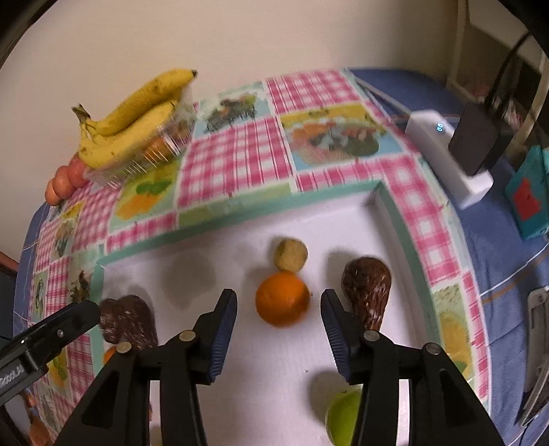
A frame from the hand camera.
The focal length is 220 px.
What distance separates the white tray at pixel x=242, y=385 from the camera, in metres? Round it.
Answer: Around 0.13 meters.
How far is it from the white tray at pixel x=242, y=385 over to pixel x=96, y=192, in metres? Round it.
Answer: Around 0.39 meters.
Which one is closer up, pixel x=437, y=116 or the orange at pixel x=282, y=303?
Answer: The orange at pixel x=282, y=303.
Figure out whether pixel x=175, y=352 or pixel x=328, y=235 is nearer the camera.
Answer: Pixel x=175, y=352.
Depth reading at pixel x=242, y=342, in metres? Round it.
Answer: Around 0.14 meters.
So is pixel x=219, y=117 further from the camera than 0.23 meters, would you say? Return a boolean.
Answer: True
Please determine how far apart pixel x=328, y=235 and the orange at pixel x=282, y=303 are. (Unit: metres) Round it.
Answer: Around 0.07 meters.
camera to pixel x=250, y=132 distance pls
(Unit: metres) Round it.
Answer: Around 0.26 meters.
